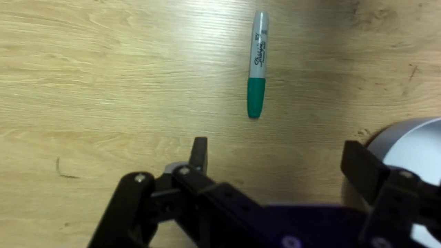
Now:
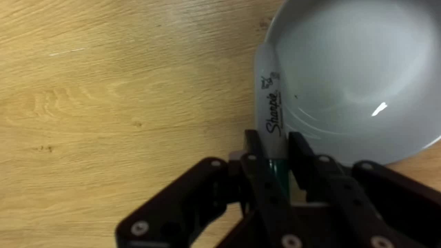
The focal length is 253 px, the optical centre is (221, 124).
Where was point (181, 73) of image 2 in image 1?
[288, 154]
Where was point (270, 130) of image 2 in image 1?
moved
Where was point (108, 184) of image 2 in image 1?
hidden
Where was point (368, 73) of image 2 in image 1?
hidden
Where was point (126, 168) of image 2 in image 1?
hidden
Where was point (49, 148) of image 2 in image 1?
hidden
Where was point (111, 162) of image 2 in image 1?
hidden
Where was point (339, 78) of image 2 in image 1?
hidden
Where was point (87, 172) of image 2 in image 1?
hidden
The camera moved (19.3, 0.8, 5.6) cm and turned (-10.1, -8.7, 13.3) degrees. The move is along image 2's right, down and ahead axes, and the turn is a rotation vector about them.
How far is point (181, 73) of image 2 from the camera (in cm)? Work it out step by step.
In image 1: (288, 154)
Lens distortion: small
Without the rotation = (288, 154) rotated by (10.1, 8.7, -13.3) degrees = (331, 88)
Shift in x = 331 - 181 = 150 px
Pixels from centre = 331 - 221 = 110 px
Depth = (focal length * move right - pixels from centre * move ahead) / shift = (253 * 19.3 - 110 * 5.6) / 150 = (4882.9 - 616) / 150 = 4266.9 / 150 = 28.4 cm
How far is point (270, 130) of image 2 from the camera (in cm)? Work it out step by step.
In image 1: it moved, so can't triangulate
Estimated depth ~ 16.2 cm
